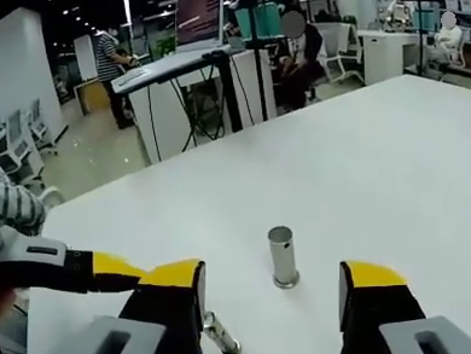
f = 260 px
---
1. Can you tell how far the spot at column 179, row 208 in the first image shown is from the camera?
Roughly 0.36 m.
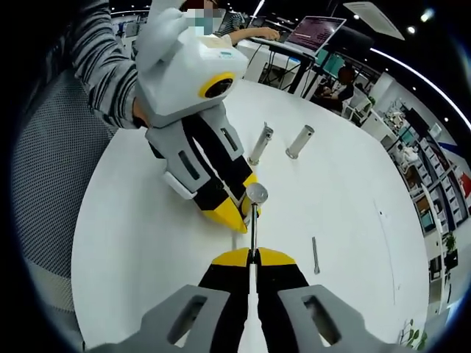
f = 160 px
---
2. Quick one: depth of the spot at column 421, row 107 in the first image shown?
Depth: 0.49 m.
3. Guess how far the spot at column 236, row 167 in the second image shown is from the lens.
Close to 0.15 m.
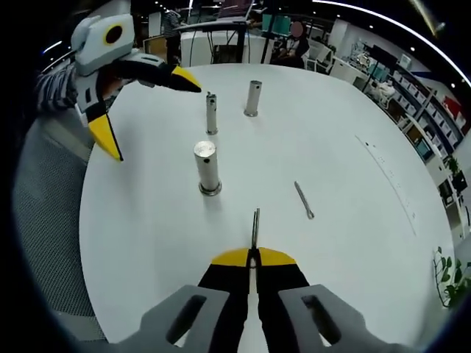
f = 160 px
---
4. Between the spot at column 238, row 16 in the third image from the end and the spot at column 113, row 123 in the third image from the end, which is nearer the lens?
the spot at column 238, row 16 in the third image from the end
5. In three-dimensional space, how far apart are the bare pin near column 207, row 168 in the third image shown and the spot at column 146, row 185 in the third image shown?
Estimated: 0.10 m.
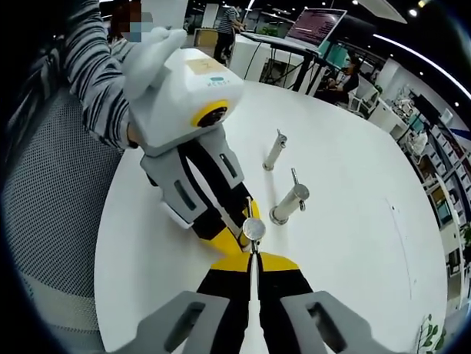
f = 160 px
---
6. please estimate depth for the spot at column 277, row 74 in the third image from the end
1.88 m.
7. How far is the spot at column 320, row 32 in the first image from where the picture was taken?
Maybe 2.15 m.
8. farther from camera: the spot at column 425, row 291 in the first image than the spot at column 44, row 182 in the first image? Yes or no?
No.
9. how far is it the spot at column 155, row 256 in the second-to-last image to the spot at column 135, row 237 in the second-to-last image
Roughly 0.03 m in a straight line.
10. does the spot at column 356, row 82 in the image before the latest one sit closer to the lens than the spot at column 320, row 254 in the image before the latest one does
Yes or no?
No.
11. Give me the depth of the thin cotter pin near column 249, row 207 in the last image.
Maybe 0.15 m.
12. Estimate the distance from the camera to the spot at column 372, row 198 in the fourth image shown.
0.26 m.
